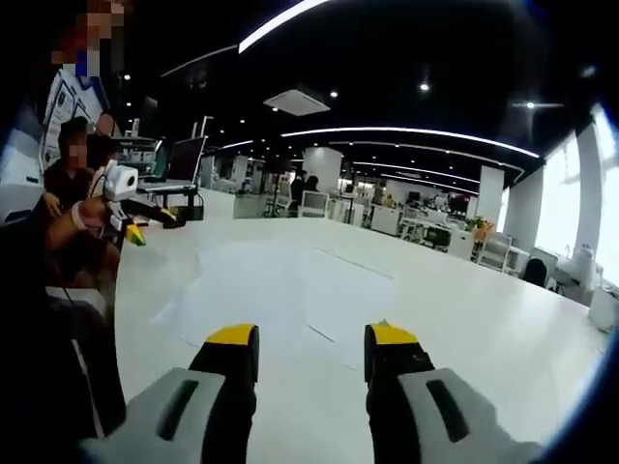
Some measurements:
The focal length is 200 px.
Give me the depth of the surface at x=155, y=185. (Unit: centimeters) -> 72.2
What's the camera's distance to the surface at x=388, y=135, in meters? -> 4.311
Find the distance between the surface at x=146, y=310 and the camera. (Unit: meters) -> 0.208
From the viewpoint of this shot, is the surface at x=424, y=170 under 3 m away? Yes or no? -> No.
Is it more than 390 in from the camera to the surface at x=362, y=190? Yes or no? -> No.
